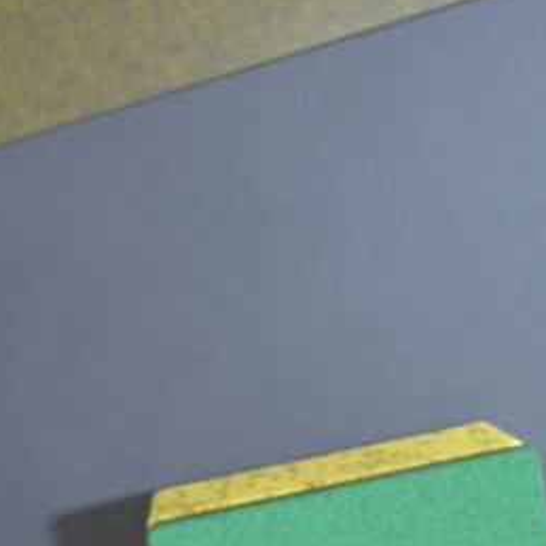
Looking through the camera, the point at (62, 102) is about 104.8 centimetres away.
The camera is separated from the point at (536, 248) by 23.2 centimetres.
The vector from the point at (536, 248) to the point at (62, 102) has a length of 93.7 centimetres.
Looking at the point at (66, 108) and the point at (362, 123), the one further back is the point at (66, 108).
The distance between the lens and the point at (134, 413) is 21.9 centimetres.
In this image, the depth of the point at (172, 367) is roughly 22.0 centimetres.
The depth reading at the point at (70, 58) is 104.8 centimetres.
